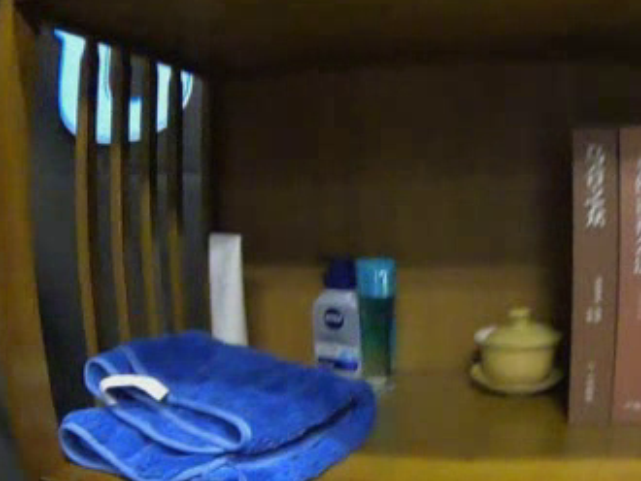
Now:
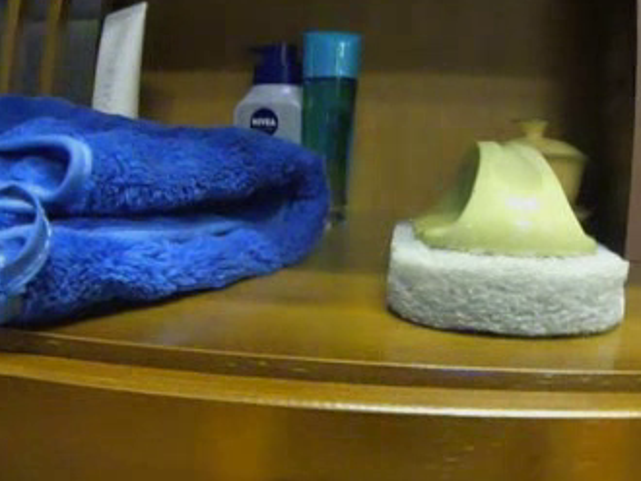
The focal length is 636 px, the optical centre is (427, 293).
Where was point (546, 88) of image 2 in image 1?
[533, 271]
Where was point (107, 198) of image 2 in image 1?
[260, 447]
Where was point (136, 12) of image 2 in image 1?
[233, 239]
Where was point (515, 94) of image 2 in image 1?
[510, 278]
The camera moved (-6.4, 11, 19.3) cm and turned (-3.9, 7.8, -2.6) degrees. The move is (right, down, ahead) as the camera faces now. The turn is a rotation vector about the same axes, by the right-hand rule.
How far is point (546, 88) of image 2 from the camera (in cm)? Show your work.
Match in image 1: (533, 271)
Lens distortion: too large to triangulate
Estimated depth ≈ 45.5 cm
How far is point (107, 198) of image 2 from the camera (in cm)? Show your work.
Match in image 1: (260, 447)
Lens distortion: too large to triangulate
Estimated depth ≈ 16.9 cm
